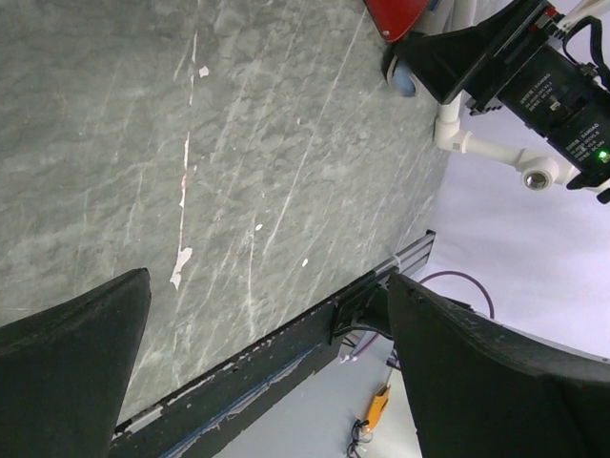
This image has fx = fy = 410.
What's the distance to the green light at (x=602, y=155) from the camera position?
31.9 cm

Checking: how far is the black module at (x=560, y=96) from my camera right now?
32.5 cm

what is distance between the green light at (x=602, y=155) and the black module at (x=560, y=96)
5.4 cm

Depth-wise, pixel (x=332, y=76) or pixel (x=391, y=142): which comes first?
Pixel (x=332, y=76)

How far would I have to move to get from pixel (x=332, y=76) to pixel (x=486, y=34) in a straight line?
12.7 cm

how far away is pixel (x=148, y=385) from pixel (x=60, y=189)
17.7 cm

